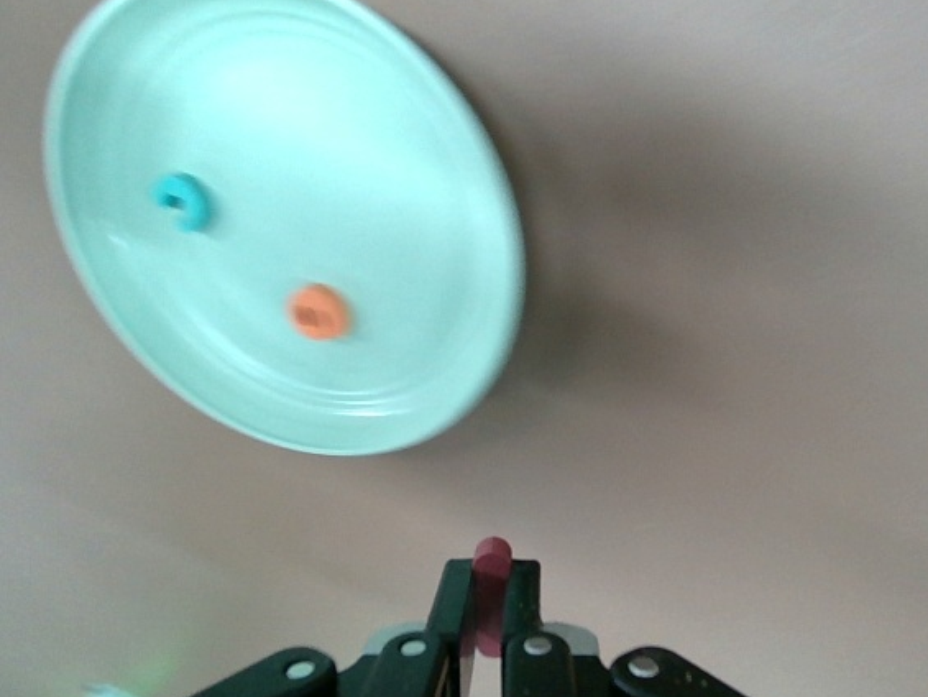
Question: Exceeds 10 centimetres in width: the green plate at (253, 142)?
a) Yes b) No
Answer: a

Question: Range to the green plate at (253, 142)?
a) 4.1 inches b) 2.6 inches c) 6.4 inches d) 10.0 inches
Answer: d

